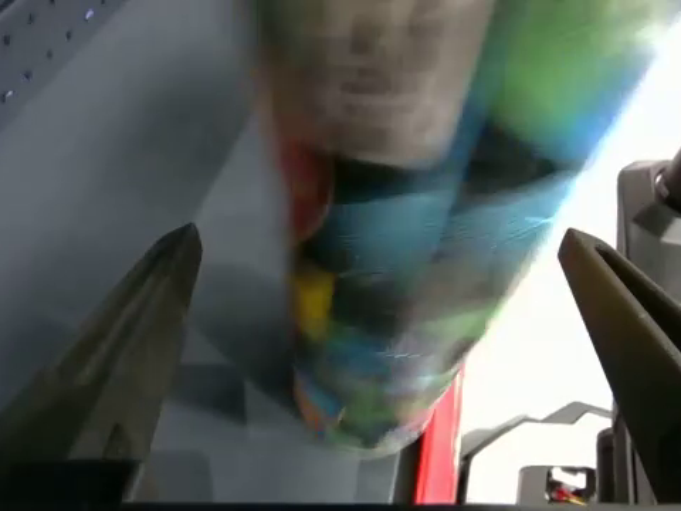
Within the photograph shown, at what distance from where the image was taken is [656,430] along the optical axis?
0.286 feet

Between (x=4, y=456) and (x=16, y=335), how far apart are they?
0.201 m

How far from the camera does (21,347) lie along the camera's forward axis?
225 millimetres

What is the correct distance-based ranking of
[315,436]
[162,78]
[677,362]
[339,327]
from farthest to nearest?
1. [162,78]
2. [315,436]
3. [339,327]
4. [677,362]

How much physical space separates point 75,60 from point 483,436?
0.925 meters

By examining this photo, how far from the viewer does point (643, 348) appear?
9.1 centimetres

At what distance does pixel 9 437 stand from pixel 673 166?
614 millimetres

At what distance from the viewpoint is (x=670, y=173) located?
1.676ft

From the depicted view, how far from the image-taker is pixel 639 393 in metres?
0.093

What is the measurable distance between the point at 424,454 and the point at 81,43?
38.7cm

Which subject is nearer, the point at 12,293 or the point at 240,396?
the point at 240,396

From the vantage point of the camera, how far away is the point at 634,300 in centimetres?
9.6

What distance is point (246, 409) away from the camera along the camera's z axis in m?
0.208

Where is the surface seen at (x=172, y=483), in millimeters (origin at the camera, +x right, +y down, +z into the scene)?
(-69, 94, 191)

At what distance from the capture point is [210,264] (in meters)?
0.252

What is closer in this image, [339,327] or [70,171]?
[339,327]

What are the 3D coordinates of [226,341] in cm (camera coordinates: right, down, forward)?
(-5.5, 4.2, 22.6)

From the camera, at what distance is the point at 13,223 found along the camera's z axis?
267 mm

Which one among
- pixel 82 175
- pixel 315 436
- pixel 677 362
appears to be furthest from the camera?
pixel 82 175

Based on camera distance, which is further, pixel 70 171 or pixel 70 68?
pixel 70 68

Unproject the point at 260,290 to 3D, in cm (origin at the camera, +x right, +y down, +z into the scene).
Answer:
(-4.1, 1.8, 24.2)

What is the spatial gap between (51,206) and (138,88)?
0.114 metres
